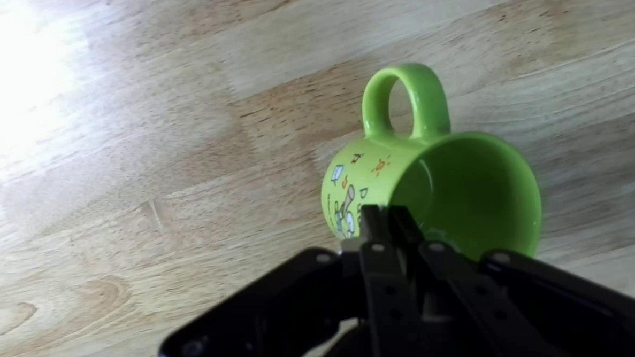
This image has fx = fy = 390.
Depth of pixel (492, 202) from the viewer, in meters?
0.216 m

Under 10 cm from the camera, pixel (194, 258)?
no

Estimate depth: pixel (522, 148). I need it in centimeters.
29.5 cm

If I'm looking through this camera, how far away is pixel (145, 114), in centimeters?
31.0 cm

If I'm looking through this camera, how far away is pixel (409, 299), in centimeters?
9.5 cm

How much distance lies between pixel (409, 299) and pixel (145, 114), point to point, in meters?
0.279 m

